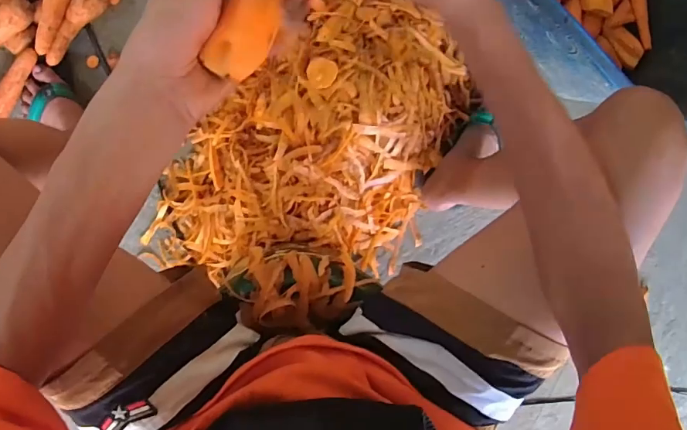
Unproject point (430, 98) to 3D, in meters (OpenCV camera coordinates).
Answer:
(0.146, -0.183, 0.746)

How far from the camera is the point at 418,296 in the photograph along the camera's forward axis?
0.45 m

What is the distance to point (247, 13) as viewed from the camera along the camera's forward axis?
25.4cm

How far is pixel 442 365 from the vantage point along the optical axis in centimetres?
40.3

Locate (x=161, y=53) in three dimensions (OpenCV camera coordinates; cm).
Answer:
(-9.7, -9.1, 23.9)

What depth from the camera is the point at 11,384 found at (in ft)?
0.79

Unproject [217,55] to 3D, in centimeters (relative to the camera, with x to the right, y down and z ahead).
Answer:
(-6.8, -9.1, 25.3)

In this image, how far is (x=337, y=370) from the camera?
15.35 inches

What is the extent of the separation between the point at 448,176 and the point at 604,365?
0.51 m

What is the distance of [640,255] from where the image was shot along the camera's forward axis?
0.36m

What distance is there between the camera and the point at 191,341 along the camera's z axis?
40.4 cm

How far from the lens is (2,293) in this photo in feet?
0.78

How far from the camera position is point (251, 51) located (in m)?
0.26
